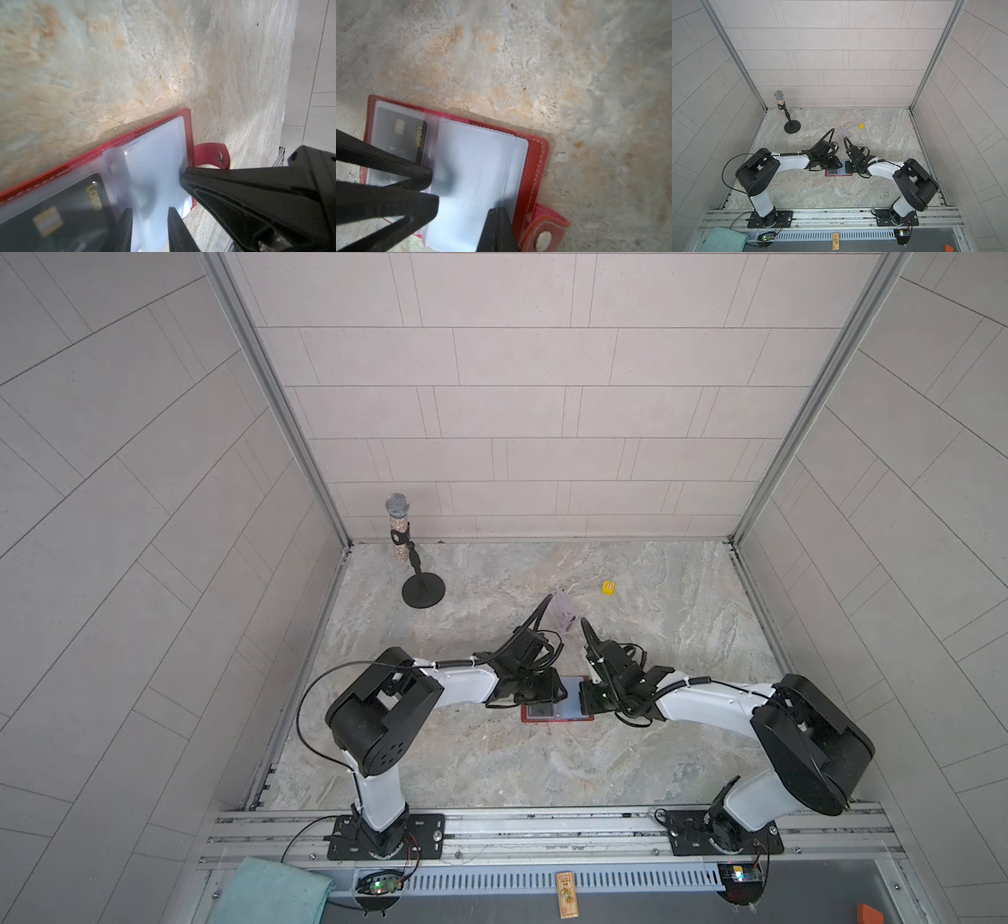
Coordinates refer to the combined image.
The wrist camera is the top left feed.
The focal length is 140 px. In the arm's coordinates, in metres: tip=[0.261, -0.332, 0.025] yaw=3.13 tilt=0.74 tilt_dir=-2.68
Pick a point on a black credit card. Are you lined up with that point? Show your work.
Black credit card: pixel (69, 213)
Going straight down, the gripper lands at: (141, 208)
Error right in the picture ≈ -0.044 m
Error up in the picture ≈ 0.016 m (measured parallel to the ground, though from here the point appears below the landing spot)
Picture right, in the arm's axes = (cos(yaw), sin(yaw)) = (cos(3.13), sin(3.13)) = (-1.000, 0.012)
Picture up, in the arm's axes = (-sin(yaw), cos(yaw)) = (-0.012, -1.000)
Move = error right * picture right + error up * picture up = -0.044 * (-1.000, 0.012) + 0.016 * (-0.012, -1.000) = (0.044, -0.017) m
Target = tip + move = (0.261, -0.332) + (0.044, -0.017) = (0.305, -0.349) m
Length of the move = sqrt(0.044^2 + (-0.017)^2) = 0.047 m
Lined up (within 0.02 m)? 0.047 >= 0.02, so no
